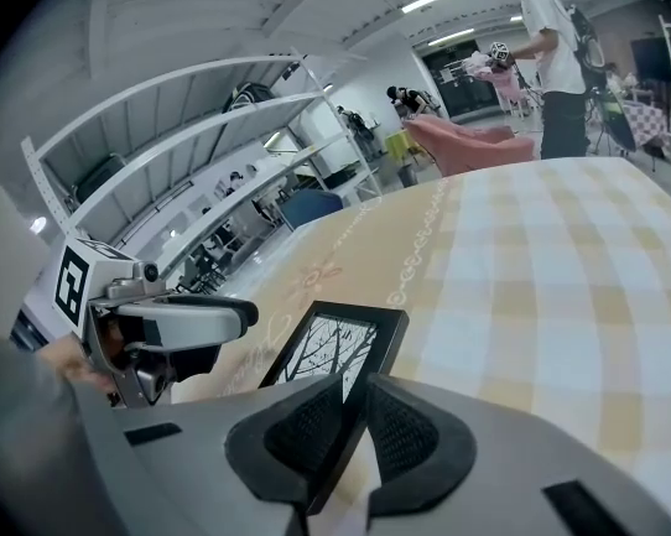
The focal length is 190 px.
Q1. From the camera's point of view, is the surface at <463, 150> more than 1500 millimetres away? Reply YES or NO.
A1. NO

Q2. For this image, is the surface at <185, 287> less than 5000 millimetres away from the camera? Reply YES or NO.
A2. YES

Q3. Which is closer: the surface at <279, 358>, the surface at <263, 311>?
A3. The surface at <279, 358>

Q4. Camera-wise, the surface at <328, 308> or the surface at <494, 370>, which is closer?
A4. The surface at <494, 370>

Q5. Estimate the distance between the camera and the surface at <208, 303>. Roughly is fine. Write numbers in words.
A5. One hundred sixty millimetres

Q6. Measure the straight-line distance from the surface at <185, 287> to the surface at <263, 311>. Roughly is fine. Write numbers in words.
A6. Two thousand eight hundred thirty-seven millimetres

